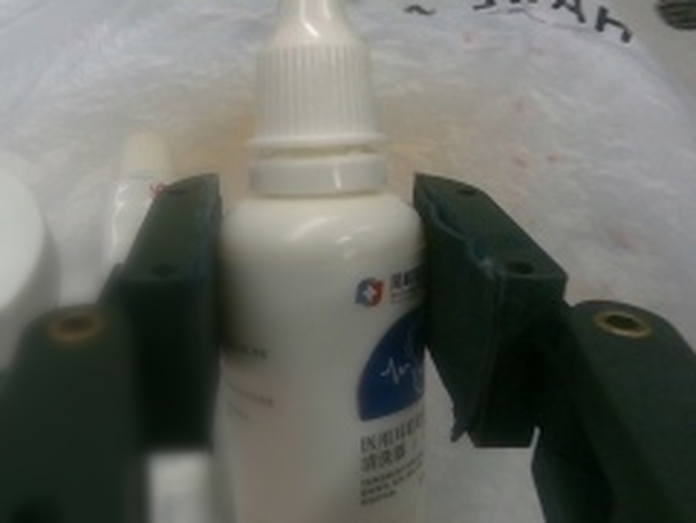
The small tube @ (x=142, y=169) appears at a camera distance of 151 millimetres.
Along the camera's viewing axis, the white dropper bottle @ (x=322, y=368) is 94 millimetres out.
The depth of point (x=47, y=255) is 93 millimetres.
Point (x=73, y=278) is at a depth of 145 millimetres.
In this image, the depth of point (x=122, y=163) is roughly 153 millimetres.
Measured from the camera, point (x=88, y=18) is 204 millimetres away.
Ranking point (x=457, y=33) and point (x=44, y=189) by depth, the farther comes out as point (x=457, y=33).
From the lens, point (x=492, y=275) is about 82 millimetres away.
